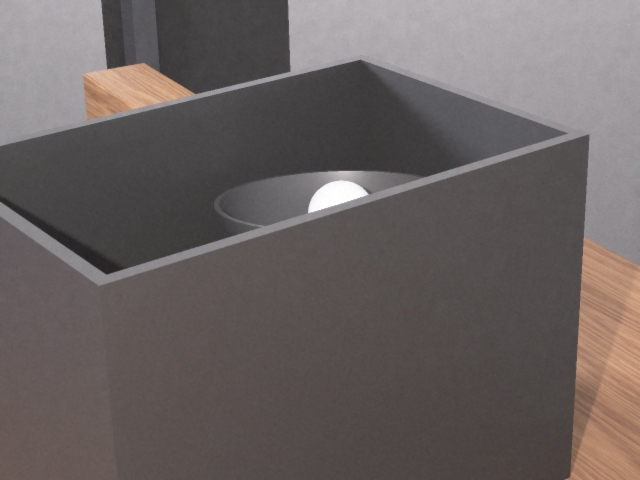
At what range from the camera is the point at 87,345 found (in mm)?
635

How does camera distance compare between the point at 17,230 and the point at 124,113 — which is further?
the point at 124,113

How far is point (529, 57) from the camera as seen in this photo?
150.26 inches

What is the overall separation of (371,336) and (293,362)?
0.159 feet

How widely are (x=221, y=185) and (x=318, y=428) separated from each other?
21.2 cm

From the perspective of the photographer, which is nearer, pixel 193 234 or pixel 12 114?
pixel 193 234

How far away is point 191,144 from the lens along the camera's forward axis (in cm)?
84.8

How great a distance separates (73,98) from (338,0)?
115.5 cm

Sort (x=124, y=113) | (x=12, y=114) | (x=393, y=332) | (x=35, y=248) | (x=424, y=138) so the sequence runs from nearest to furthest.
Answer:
1. (x=35, y=248)
2. (x=393, y=332)
3. (x=124, y=113)
4. (x=424, y=138)
5. (x=12, y=114)

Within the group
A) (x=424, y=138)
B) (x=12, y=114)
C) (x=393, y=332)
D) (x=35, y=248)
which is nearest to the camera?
(x=35, y=248)

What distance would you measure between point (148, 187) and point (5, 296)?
0.158 m

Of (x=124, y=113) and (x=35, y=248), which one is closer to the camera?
(x=35, y=248)

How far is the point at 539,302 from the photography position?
0.787 m

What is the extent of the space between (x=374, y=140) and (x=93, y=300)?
34.1 cm

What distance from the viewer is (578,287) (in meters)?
0.804

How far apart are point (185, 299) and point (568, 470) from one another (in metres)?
0.322

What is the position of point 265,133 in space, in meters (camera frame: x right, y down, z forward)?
(-0.034, -0.066, 0.879)

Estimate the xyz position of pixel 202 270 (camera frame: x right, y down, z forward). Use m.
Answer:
(-0.053, 0.014, 0.638)

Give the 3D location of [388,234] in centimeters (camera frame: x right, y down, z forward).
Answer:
(3.4, -0.3, 70.1)

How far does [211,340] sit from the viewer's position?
654 mm

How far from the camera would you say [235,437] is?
2.239 feet

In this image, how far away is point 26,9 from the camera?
4416mm

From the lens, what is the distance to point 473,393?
2.553 feet
